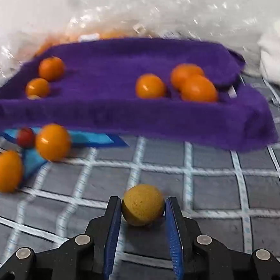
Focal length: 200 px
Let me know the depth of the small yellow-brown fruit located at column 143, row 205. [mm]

111 mm.

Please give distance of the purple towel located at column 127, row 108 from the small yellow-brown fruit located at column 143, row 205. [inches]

3.7 in.

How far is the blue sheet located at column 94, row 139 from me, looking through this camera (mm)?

188 mm.

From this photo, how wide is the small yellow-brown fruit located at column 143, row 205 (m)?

0.025 m.

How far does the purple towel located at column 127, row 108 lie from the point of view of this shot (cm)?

17.2 cm.

